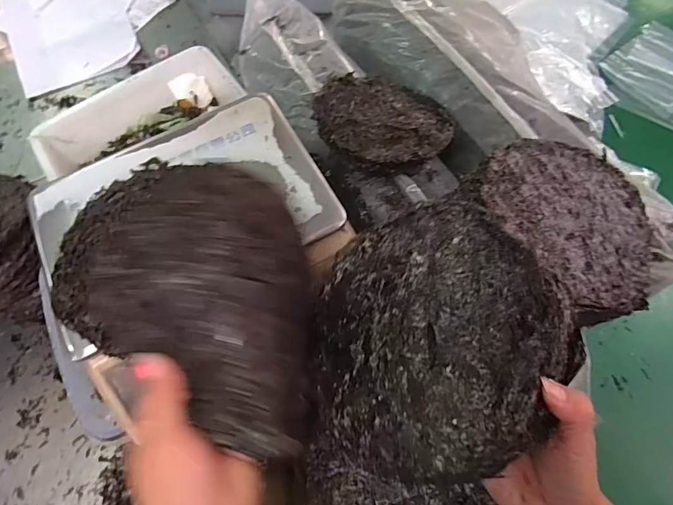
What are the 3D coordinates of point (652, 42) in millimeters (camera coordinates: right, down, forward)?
(1319, -878, 1801)

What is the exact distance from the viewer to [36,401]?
675 mm

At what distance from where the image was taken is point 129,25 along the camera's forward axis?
994 millimetres

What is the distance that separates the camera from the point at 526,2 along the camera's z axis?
6.433ft

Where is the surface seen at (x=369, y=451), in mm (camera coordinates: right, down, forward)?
(23, 144, 316)

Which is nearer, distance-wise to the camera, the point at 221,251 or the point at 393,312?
the point at 221,251

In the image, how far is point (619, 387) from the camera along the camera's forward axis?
1290 millimetres

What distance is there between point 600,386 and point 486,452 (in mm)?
1277

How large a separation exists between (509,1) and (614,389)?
1710mm

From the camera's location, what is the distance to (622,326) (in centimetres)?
132.0

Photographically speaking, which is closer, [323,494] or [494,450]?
[494,450]

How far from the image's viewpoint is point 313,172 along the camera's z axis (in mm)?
509

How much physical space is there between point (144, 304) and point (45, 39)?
1.038m

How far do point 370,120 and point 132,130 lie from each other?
0.482 metres

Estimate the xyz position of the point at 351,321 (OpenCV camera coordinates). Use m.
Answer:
(0.012, 0.059, 0.370)

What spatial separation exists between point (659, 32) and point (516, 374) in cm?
218.8

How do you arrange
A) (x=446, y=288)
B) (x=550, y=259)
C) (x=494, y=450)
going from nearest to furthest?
(x=494, y=450) < (x=446, y=288) < (x=550, y=259)

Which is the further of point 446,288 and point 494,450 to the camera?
point 446,288

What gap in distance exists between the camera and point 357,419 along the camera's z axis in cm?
32.7

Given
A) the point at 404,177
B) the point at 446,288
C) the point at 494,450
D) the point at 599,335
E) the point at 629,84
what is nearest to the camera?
the point at 494,450

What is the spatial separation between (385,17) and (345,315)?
0.641 metres

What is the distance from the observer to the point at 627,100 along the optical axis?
66.16 inches

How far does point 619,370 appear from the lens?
51.09 inches
